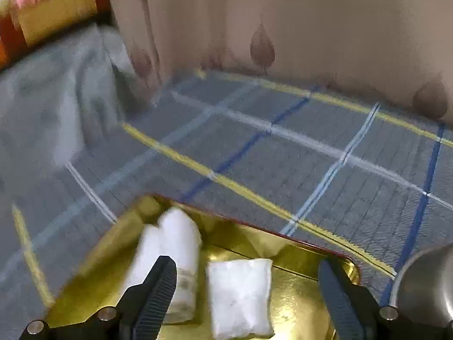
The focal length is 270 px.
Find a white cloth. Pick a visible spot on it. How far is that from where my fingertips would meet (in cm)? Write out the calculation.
Where the fingertips would meet: at (249, 265), depth ≈ 12.9 cm
White cloth: at (237, 285), depth ≈ 17.3 cm
Ahead = object depth - fingertip depth = 17.3 - 12.9 = 4.4 cm
Right of the fingertips ≈ -0.7 cm
Down from the fingertips ≈ 2.7 cm
Straight-line distance = sqrt(ahead^2 + right^2 + down^2) = sqrt(4.4^2 + (-0.7)^2 + 2.7^2) = 5.2 cm
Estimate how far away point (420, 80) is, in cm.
26.8
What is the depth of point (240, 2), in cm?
37.3
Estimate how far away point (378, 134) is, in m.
0.304
